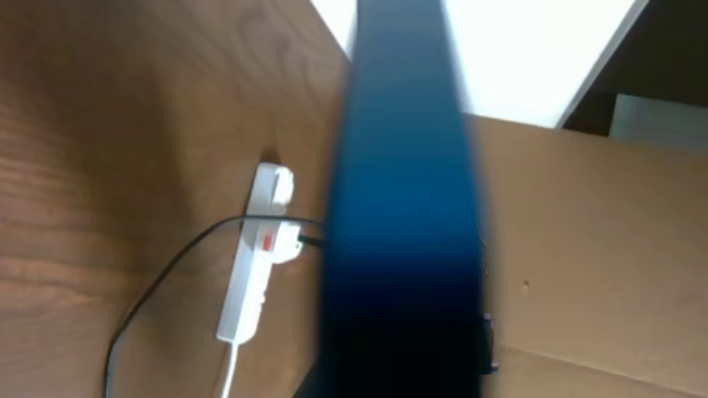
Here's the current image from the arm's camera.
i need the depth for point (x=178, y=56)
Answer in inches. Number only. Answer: 16.1
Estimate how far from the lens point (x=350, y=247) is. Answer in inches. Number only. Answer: 2.0
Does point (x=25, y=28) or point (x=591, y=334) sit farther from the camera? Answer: point (x=591, y=334)
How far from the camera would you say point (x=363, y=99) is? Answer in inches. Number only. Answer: 2.7
